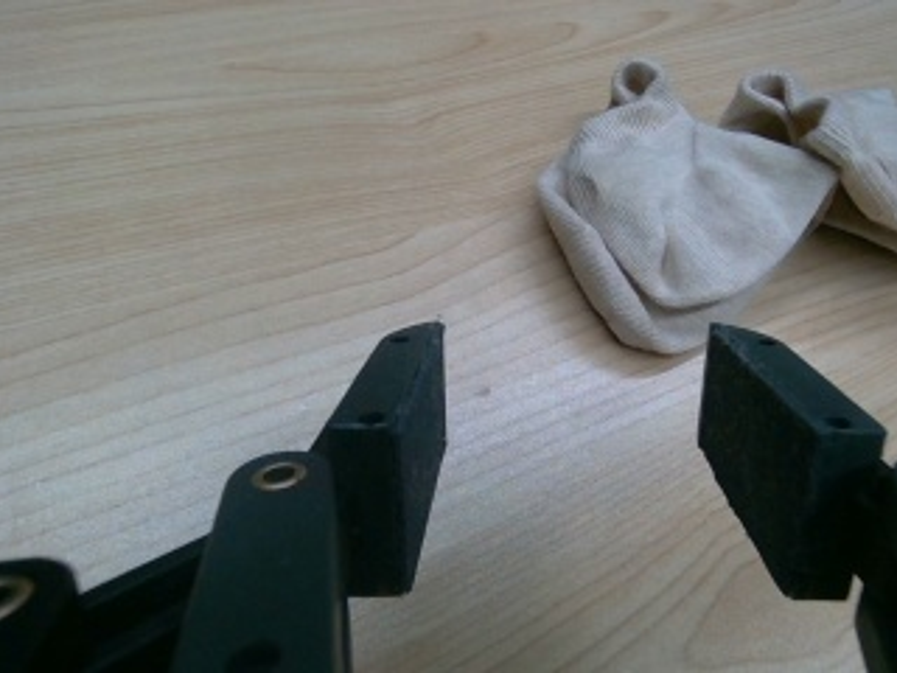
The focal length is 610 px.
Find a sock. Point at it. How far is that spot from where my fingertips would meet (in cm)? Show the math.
Where the fingertips would meet: pixel (571, 371), depth ≈ 11.2 cm
Sock: pixel (682, 203), depth ≈ 17.2 cm
Ahead = object depth - fingertip depth = 17.2 - 11.2 = 6.0 cm
Right of the fingertips ≈ 3.8 cm
Down from the fingertips ≈ -4.4 cm
Straight-line distance = sqrt(ahead^2 + right^2 + down^2) = sqrt(6.0^2 + 3.8^2 + (-4.4)^2) = 8.4 cm
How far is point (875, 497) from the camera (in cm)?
6.9
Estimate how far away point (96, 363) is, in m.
0.143
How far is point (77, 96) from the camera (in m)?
0.191
